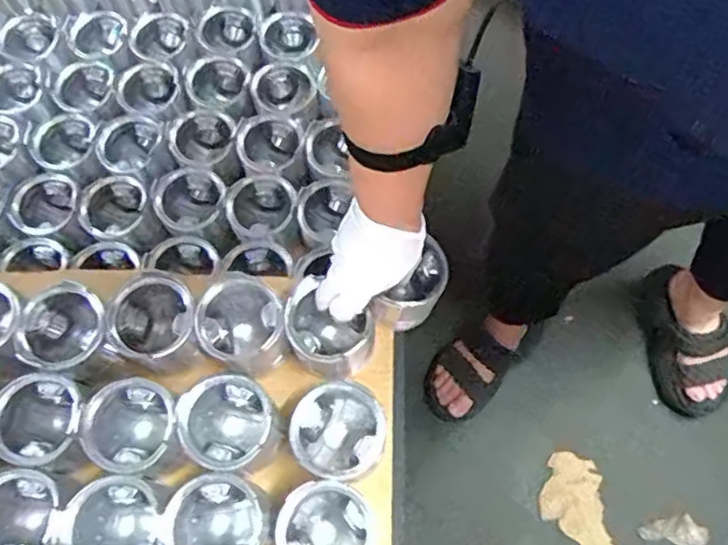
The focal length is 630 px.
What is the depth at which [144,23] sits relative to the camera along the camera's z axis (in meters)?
0.865

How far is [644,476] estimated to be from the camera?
107.8 centimetres

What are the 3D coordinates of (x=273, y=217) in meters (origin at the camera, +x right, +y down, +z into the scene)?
(-0.117, -0.071, 0.811)

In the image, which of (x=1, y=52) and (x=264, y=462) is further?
(x=1, y=52)

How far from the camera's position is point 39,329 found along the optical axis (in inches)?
24.65

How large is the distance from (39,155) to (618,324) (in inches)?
38.27

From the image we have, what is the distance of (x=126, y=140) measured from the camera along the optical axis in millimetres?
810

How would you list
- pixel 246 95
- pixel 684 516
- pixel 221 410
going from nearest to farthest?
pixel 221 410 → pixel 246 95 → pixel 684 516

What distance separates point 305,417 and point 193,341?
14.1cm

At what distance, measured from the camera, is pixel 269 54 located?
853 mm

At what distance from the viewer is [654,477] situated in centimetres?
107.7

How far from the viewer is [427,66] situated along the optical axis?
1.340ft

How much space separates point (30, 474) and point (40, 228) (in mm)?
332

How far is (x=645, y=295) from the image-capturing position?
1142mm

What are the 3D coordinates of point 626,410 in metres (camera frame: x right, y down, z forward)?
(0.462, 0.244, 1.111)

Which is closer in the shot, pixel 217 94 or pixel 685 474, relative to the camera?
pixel 217 94

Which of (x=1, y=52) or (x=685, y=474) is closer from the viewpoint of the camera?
(x=1, y=52)

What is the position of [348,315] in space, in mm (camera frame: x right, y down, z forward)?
(-14, 41, 597)

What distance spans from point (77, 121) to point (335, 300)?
0.491 metres

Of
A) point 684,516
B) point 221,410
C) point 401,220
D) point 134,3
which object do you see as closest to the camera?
point 401,220

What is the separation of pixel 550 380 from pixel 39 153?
896mm

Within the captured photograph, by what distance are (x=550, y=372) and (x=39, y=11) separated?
3.315 ft

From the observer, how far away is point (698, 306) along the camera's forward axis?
1.001 m
